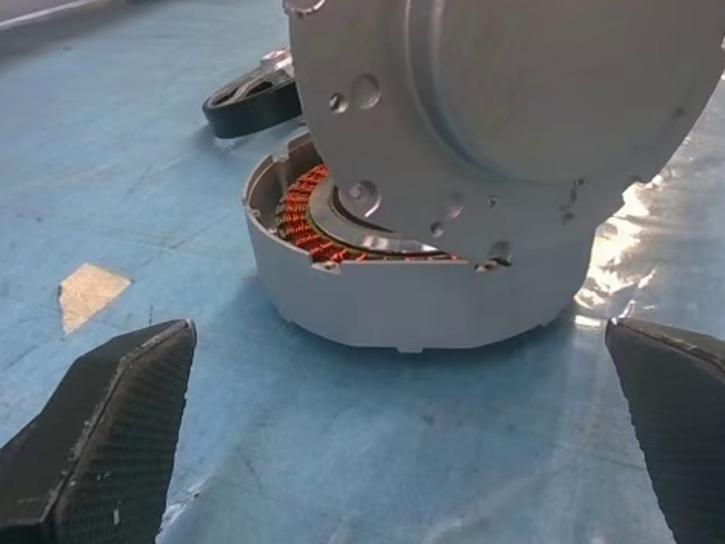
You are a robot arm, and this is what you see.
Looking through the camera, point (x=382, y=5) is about 91 millimetres away.
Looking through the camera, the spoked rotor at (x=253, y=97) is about 258 millimetres away.
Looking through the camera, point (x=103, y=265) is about 197 millimetres away.
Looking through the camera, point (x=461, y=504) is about 118 millimetres away.
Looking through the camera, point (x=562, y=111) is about 104 millimetres away.
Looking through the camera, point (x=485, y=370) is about 147 millimetres away.
